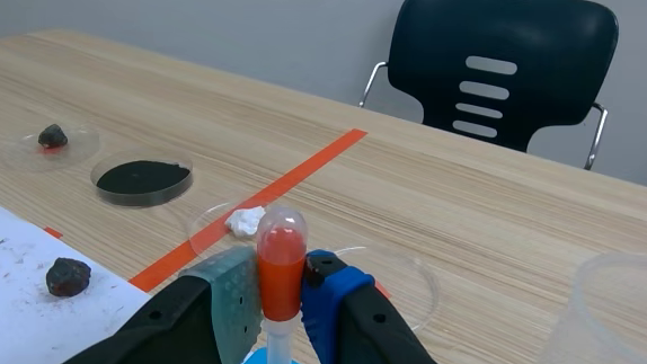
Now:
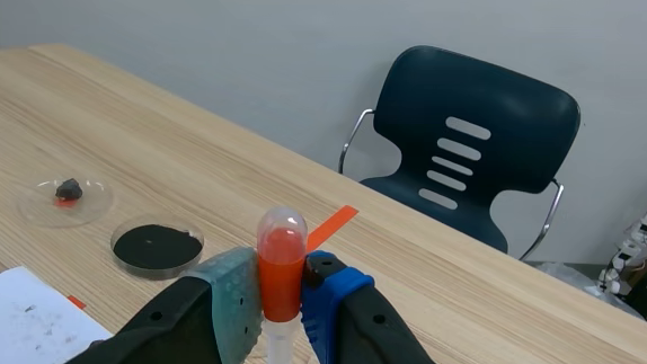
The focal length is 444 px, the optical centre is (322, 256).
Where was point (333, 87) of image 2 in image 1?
[342, 49]
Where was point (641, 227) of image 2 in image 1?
out of view
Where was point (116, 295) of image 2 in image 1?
[96, 224]
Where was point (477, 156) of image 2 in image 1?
[505, 94]
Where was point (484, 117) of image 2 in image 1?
[507, 51]
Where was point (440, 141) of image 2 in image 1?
[462, 85]
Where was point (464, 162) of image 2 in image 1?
[492, 104]
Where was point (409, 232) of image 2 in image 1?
[427, 147]
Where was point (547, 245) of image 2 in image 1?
hidden
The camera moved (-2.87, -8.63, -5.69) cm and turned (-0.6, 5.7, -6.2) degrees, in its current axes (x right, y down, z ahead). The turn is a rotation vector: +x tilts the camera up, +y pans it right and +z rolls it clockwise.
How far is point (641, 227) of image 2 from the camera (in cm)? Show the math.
In image 1: out of view, so can't triangulate
Depth by eye ≈ 154.5 cm
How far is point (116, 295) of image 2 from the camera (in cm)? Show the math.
In image 1: (96, 224)
Lens distortion: small
Corrected for the turn = (96, 224) rotated by (0.6, -5.7, 6.2) degrees = (42, 189)
Parallax in y = 189 − 295 = -106 px
Pixels from centre = 189 − 256 = -67 px
Depth = (focal length × move down − pixels from centre × move ahead) ÷ parallax = (444 × (-8.63) − (-67) × (-5.69)) ÷ (-106) = (-3831.72 − 381.23) ÷ (-106) = -4212.95 ÷ (-106) = 39.7 cm
